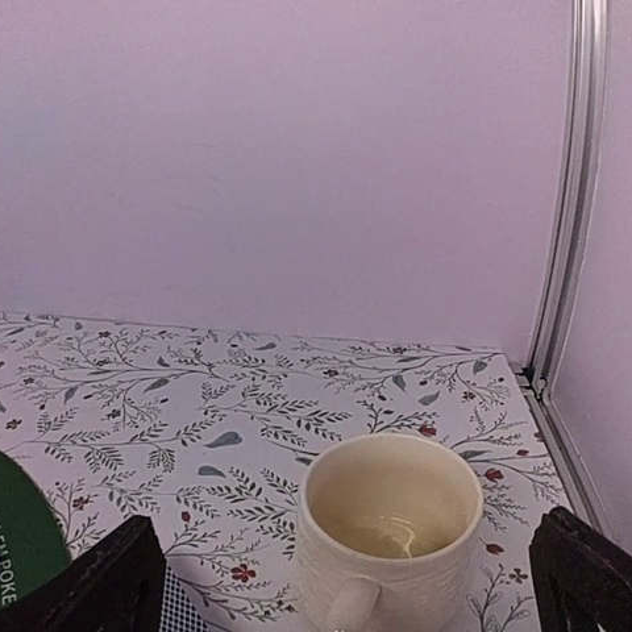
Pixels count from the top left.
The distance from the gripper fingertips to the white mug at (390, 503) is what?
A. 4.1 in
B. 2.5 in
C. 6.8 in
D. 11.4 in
C
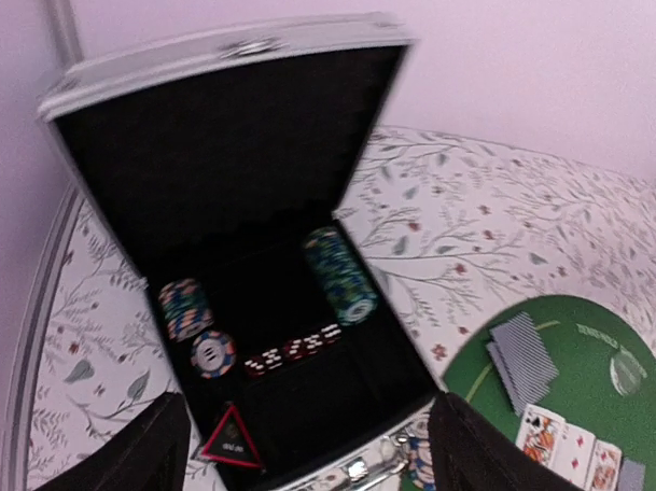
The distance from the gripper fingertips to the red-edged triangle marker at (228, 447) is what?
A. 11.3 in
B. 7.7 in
B
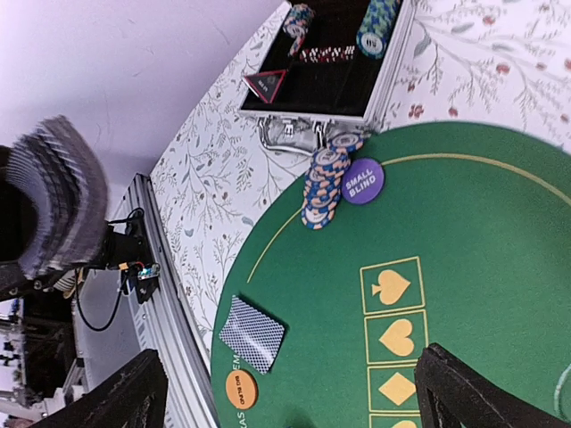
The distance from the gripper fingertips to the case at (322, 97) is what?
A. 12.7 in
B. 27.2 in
A
